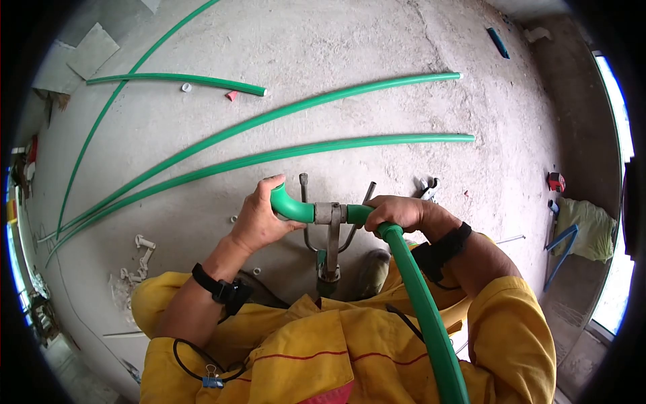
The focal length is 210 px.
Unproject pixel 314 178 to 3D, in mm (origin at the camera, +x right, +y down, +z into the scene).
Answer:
(-23, -82, 559)

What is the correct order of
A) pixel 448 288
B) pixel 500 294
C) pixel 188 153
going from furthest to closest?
pixel 188 153, pixel 448 288, pixel 500 294

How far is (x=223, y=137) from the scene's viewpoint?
1.701ft

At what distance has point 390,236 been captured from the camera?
0.302 m

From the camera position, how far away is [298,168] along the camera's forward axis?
0.551 metres

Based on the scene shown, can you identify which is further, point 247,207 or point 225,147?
point 225,147

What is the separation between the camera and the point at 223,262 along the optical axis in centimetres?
28.7

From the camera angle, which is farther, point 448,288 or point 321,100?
point 321,100

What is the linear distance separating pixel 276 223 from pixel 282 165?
25.7 cm

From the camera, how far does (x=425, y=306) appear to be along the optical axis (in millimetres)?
182

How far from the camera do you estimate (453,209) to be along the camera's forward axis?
59.8 cm

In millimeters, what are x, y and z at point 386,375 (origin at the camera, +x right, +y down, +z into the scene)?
(61, 159, 144)

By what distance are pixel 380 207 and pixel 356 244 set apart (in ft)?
1.001

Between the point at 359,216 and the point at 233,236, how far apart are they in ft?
0.710

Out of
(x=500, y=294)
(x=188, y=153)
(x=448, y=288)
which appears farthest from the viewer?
(x=188, y=153)

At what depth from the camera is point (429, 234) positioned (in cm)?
30.8

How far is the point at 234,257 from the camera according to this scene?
29.7cm

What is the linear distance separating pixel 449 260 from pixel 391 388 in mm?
221

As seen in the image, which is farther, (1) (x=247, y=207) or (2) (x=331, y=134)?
(2) (x=331, y=134)

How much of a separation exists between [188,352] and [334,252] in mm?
304

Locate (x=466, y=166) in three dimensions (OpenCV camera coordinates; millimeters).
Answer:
(500, -148, 582)

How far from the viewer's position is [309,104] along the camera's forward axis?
0.522m

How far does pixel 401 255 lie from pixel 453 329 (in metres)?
0.234
